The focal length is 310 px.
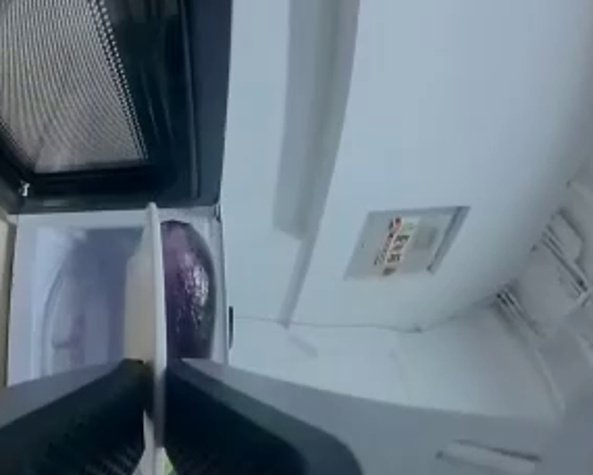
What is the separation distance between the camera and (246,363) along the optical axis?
1.777 m

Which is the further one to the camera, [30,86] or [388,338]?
[388,338]

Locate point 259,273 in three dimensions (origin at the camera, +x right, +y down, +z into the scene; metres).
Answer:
(-0.177, 0.180, 1.584)

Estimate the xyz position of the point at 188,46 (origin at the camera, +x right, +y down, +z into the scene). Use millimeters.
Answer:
(-48, -99, 140)

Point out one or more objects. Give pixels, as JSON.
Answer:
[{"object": "eggplant", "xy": [188, 284]}]

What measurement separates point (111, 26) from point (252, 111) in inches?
41.50

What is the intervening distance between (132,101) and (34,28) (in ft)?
0.252

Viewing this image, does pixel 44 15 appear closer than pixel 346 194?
Yes

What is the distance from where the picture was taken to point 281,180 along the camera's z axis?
1.355 m

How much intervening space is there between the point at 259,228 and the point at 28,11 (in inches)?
55.56

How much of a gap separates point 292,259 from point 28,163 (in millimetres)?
1388

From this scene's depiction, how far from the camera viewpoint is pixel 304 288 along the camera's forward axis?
5.503ft

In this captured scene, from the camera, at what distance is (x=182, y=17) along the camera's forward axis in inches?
4.93

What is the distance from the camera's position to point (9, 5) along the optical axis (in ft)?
0.276

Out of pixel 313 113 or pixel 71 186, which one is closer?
pixel 71 186

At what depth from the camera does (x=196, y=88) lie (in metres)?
0.168

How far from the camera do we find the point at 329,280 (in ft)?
5.483

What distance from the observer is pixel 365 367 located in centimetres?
197.3
